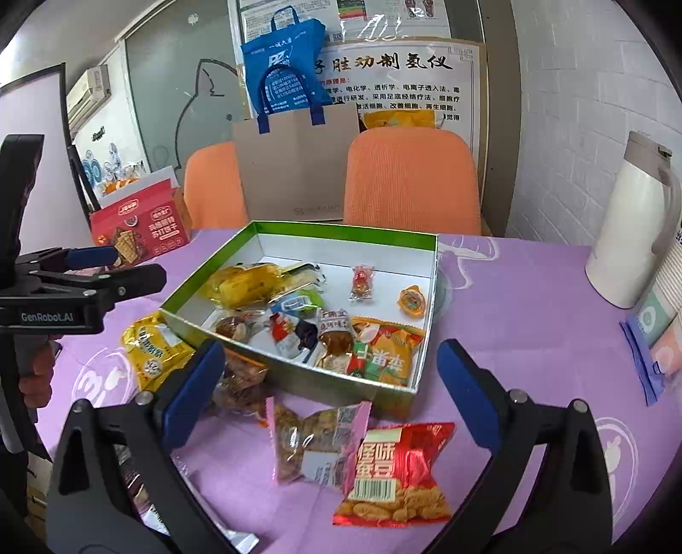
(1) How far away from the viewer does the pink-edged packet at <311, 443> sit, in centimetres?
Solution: Maybe 15.1 centimetres.
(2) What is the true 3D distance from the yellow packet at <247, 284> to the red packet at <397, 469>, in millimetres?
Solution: My estimate is 241 millimetres.
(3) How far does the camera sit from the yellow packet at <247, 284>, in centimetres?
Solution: Depth: 29.2 centimetres.
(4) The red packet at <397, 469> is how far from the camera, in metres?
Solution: It's about 0.132 metres away.
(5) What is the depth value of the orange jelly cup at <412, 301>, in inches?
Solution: Approximately 11.4 inches.
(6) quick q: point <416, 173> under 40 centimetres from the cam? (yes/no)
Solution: No.
